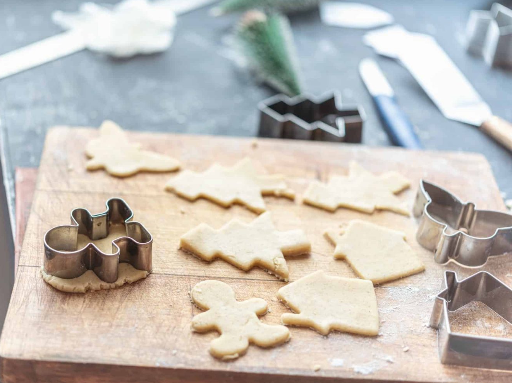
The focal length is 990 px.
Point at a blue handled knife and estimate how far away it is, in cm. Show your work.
Location: (389, 107)
Opposite edges: (364, 59), (411, 148)
Apparent size = sqrt((411 - 364)^2 + (148 - 59)^2) = 101 px
Real size ≈ 8.3 cm
Depth = focal length * real size / apparent size = 990 * 8.3 / 101 = 81.4 cm
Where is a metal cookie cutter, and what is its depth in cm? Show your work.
Location: (91, 253)
Opposite edges: (45, 252), (151, 235)
Apparent size = sqrt((151 - 45)^2 + (252 - 235)^2) = 107 px
Real size ≈ 6.6 cm
Depth = focal length * real size / apparent size = 990 * 6.6 / 107 = 61.1 cm
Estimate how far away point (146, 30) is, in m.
0.899
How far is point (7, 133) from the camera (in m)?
0.770
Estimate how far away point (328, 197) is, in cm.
68.2
